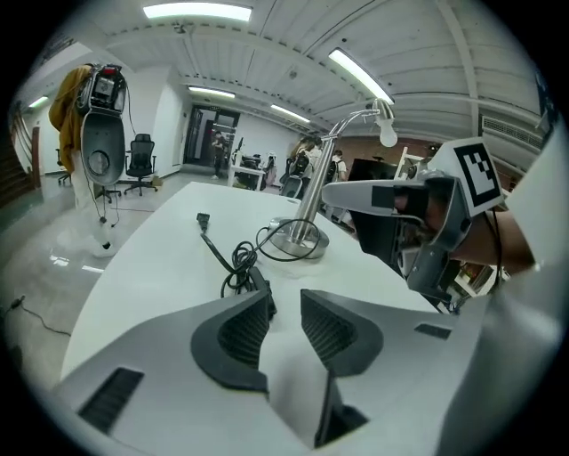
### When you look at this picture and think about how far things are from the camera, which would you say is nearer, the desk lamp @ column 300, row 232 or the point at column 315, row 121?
desk lamp @ column 300, row 232

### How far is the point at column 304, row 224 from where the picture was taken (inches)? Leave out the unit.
11.1

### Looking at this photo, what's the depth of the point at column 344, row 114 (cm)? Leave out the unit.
258.7

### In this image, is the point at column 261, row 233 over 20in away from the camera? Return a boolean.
False

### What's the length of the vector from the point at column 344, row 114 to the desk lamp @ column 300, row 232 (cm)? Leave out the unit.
391.1

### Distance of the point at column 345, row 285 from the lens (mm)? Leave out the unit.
218

